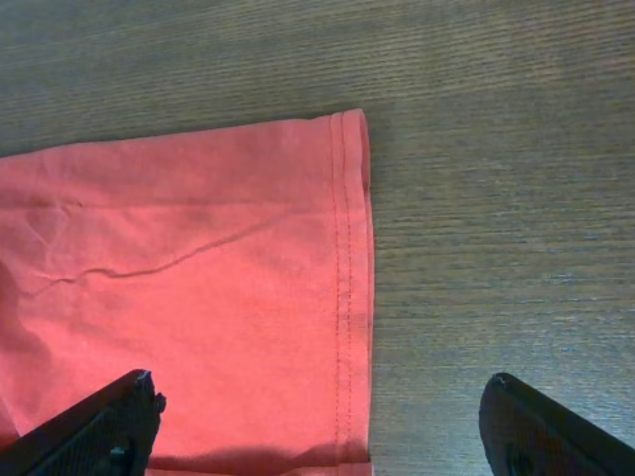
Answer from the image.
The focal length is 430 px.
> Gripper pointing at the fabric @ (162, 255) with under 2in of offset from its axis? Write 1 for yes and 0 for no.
0
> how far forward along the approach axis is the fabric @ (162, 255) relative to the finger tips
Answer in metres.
0.123m from the fingertips.
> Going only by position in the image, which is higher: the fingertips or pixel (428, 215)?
Pixel (428, 215) is higher in the image.
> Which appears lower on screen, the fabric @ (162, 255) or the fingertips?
The fingertips are lower in the picture.
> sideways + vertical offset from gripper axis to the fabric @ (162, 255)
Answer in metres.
You'd move 0.081m left and 0.029m down.
